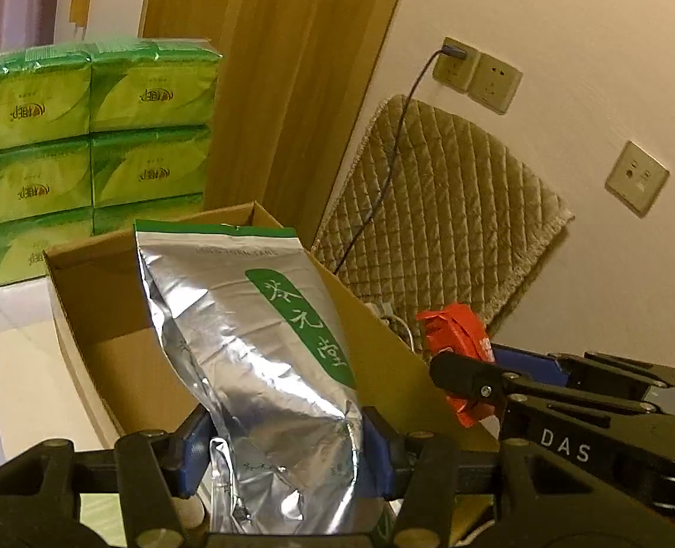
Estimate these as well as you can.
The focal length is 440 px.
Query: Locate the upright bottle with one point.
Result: no upright bottle in this image
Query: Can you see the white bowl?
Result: no
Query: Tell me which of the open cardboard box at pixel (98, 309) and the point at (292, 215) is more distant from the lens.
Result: the point at (292, 215)
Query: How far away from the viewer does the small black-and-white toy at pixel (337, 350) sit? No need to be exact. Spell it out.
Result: no small black-and-white toy visible
